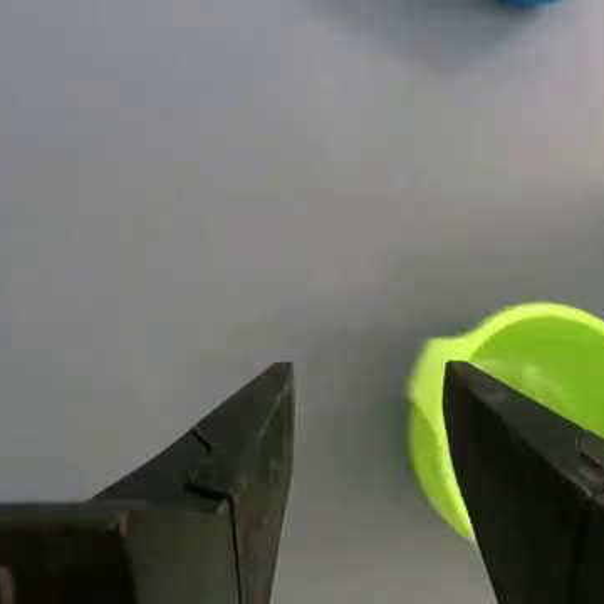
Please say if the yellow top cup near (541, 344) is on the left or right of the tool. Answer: Right
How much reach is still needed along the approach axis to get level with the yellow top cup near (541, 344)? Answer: Roughly 0.045m
